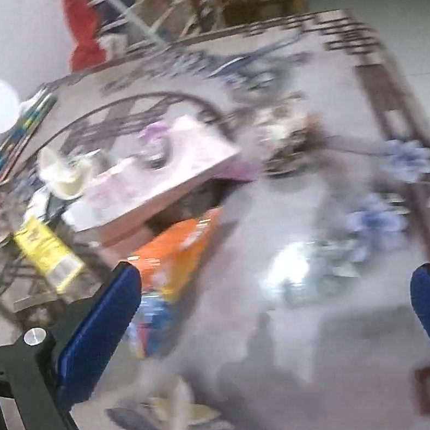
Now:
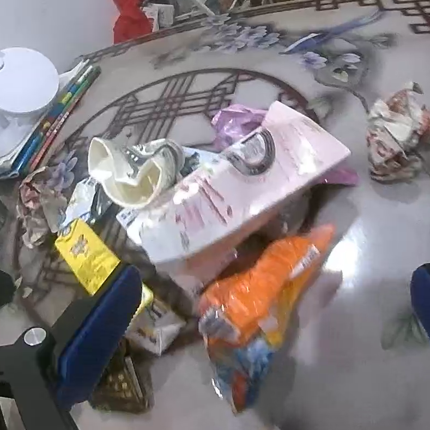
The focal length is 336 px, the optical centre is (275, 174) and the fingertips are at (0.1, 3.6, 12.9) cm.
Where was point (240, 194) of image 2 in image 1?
[141, 182]
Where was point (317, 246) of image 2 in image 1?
[205, 224]
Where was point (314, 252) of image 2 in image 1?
[201, 229]
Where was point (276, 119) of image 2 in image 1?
[179, 128]
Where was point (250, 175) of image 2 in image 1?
[150, 169]
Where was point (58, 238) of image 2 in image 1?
[16, 233]
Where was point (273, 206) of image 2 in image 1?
[168, 192]
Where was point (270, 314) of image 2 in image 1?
[159, 273]
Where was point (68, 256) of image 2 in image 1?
[24, 246]
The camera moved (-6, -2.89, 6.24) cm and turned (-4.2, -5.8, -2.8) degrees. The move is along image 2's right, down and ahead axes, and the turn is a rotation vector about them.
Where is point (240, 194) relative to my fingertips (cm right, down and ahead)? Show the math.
Same point in image 1: (141, 182)
Lens distortion: too large to triangulate
Depth by eye ≈ 19.9 cm
Right of the camera = (x - centre x) * depth / focal length = (240 - 275) * 19.9 / 336 = -2.1 cm
Down from the camera = (y - centre y) * depth / focal length = (194 - 174) * 19.9 / 336 = 1.2 cm
From the fingertips = (right, down, depth) - fingertips = (-2.1, 1.2, 19.9) - (0.1, 3.6, 12.9) = (-2.2, -2.4, 7.0) cm
Between the fingers? no
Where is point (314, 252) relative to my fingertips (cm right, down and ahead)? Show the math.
Same point in image 1: (201, 229)
Lens distortion: small
Without the rotation = (201, 229) rotated by (4.2, 5.8, 2.8) degrees = (235, 200)
Disparity in x = 235 - 314 = -79 px
Pixels from centre = 235 - 275 = -40 px
Depth = (focal length * move right - pixels from centre * move ahead) / disparity = (336 * (-6) - (-40) * 6.24) / (-79) = (-2016 - (-249.6)) / (-79) = -1766.4 / (-79) = 22.4 cm
Right of the camera = (x - centre x) * depth / focal length = (314 - 275) * 22.4 / 336 = 2.6 cm
Down from the camera = (y - centre y) * depth / focal length = (252 - 174) * 22.4 / 336 = 5.2 cm
From the fingertips = (right, down, depth) - fingertips = (2.6, 5.2, 22.4) - (0.1, 3.6, 12.9) = (2.5, 1.6, 9.5) cm
Between the fingers? no
